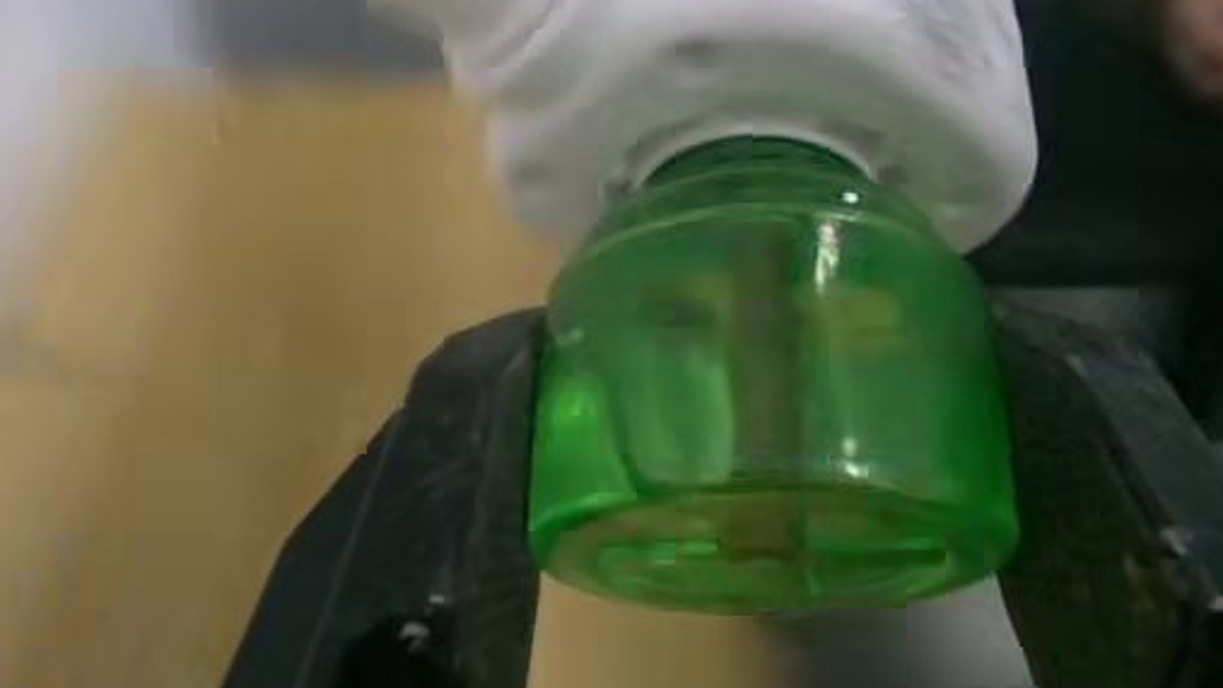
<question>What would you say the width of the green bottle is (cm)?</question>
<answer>I'd say 3.8 cm.</answer>
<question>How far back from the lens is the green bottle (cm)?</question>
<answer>The green bottle sits about 7.0 cm away.</answer>
